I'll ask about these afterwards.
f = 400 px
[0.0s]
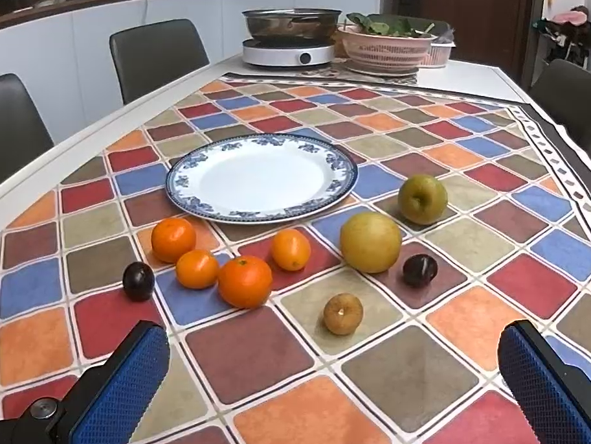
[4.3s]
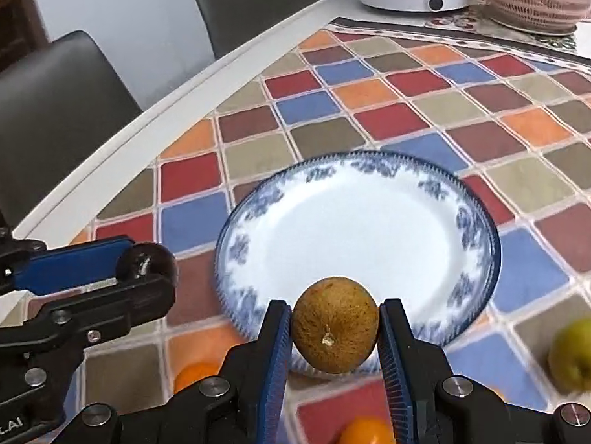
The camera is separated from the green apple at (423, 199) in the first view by 371 mm.
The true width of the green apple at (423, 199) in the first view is 49 mm.
